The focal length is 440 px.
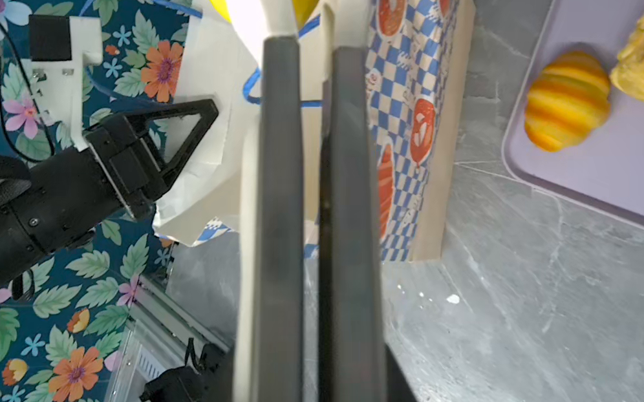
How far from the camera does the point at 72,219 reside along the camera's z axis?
0.980 feet

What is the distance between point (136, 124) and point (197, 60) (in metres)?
0.076

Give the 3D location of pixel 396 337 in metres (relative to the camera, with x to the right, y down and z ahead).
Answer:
(0.084, 0.138, 0.533)

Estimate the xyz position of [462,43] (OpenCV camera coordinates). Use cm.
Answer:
(15.5, -16.4, 46.5)

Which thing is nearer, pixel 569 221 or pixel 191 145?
pixel 191 145

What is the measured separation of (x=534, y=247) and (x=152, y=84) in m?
0.636

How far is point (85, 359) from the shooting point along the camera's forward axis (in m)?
0.805

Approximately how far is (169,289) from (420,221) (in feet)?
1.695

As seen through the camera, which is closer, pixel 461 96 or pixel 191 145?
pixel 191 145

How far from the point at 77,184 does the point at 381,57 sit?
9.05 inches

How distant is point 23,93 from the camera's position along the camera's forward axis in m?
0.603

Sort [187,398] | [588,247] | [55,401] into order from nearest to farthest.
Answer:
[588,247], [187,398], [55,401]

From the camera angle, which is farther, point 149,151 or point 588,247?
point 588,247

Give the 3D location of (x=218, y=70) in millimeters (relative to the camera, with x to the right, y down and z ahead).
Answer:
(-90, -108, 365)

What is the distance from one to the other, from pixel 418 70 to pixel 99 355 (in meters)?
0.764

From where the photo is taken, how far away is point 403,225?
1.232 ft

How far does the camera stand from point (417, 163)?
14.35 inches

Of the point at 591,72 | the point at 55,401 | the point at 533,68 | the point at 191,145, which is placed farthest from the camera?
the point at 55,401

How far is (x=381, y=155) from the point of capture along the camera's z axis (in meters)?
0.309

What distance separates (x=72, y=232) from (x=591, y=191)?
44.3cm

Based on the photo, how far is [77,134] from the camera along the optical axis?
0.298 meters

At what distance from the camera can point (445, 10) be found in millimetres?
346

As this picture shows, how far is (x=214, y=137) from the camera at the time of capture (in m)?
0.372
